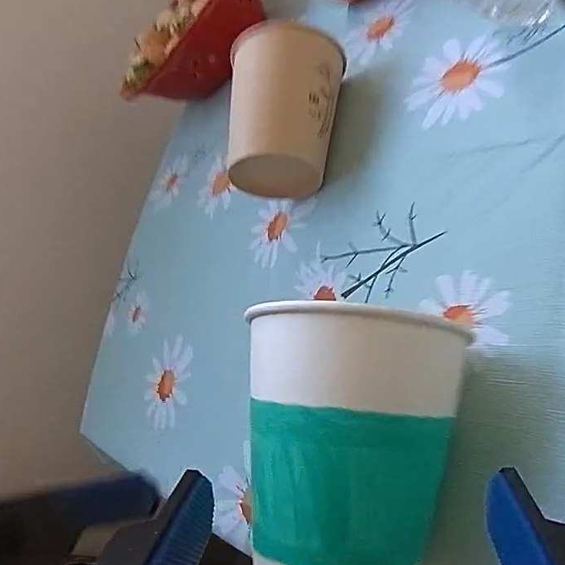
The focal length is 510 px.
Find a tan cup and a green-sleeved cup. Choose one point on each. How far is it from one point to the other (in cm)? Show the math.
Tan cup: pixel (290, 68), depth: about 23.7 cm
Green-sleeved cup: pixel (353, 388), depth: about 13.0 cm
Offset in the image plane: about 16.3 cm
Depth offset = 23.7 - 13.0 = 10.7 cm
Straight-line distance = sqrt(offset in the image plane^2 + depth offset^2) = sqrt(16.3^2 + 10.7^2) = 19.5 cm
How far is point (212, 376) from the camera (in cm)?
29.1
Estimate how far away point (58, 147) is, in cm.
61.6
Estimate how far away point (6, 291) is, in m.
0.599
